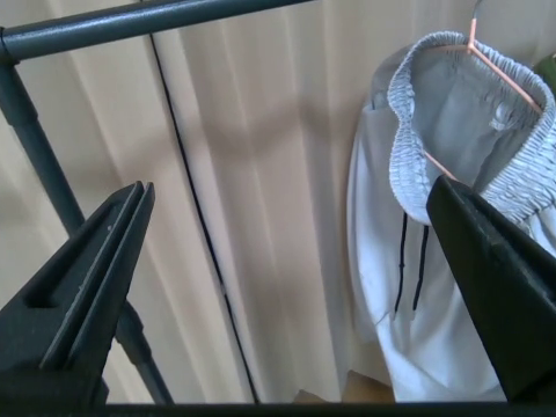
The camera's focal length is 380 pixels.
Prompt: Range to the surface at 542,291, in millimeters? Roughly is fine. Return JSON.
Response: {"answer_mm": 103}

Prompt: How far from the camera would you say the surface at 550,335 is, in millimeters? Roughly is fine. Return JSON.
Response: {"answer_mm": 95}

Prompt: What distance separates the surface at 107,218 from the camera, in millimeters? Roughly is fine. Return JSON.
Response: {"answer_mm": 133}

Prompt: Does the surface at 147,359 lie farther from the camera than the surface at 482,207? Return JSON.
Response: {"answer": true}

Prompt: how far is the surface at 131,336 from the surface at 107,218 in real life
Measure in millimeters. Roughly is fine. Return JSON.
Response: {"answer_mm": 338}

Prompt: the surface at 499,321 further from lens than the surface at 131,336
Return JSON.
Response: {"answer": false}

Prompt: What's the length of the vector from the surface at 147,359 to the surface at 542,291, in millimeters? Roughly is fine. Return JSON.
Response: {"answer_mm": 451}

